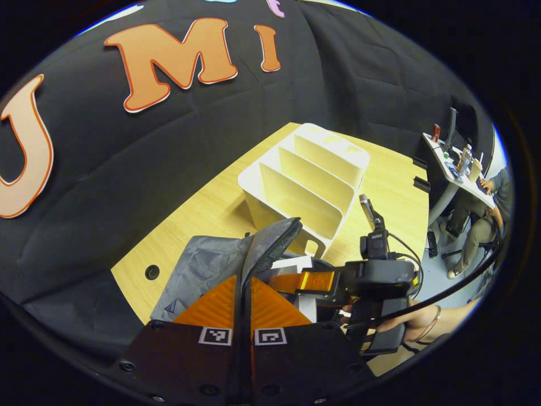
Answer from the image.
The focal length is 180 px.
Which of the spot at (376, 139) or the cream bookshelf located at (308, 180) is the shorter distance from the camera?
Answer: the cream bookshelf located at (308, 180)
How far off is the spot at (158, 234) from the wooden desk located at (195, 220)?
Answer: 5.8 in
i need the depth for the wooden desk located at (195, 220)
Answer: 21.6 in
